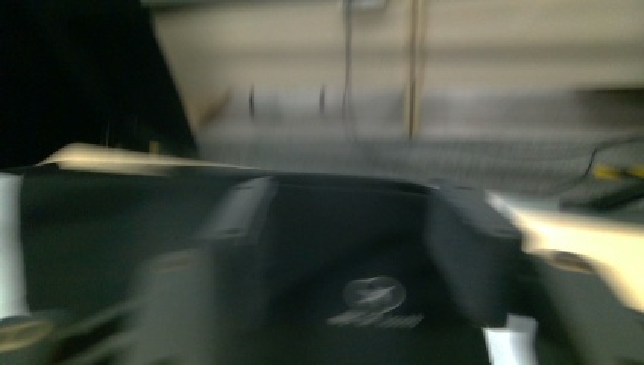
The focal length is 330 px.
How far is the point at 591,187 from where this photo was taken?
100.6 centimetres

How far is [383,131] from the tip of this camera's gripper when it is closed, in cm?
128.5

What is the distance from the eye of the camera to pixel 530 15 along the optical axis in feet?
3.365

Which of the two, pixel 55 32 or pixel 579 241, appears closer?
pixel 579 241

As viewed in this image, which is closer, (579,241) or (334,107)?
(579,241)

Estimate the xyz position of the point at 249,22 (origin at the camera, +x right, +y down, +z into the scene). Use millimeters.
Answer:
(-244, -545, 1121)

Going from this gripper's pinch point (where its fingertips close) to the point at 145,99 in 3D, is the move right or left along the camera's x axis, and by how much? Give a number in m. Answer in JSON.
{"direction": "left", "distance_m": 0.521}

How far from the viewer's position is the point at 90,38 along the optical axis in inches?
32.02

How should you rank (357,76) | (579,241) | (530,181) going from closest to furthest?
(579,241) < (530,181) < (357,76)

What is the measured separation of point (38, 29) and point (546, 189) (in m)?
1.421

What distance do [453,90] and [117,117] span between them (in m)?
1.129

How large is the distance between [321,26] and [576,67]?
0.877 metres

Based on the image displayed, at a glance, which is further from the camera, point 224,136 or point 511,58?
point 224,136

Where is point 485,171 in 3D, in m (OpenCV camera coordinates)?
(0.560, -0.037, 1.125)

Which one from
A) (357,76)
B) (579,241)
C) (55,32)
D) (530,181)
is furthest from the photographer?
(357,76)

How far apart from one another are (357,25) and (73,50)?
817 mm

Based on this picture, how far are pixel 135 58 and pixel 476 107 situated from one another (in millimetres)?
1184

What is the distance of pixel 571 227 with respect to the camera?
10.74 inches

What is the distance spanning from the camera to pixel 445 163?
1.181 m

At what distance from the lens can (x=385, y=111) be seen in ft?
4.403

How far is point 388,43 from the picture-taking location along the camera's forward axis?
1.147 m

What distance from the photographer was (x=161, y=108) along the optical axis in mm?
991

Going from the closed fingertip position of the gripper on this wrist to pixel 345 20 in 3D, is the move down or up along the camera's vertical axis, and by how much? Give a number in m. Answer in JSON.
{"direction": "up", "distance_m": 0.544}

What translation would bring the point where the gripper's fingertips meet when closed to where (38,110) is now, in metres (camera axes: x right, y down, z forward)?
(-0.683, -0.178, 0.669)

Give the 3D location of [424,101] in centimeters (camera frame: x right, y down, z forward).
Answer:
(40.2, -31.6, 128.7)

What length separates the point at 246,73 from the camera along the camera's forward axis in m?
1.264

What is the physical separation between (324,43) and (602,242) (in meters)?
1.068
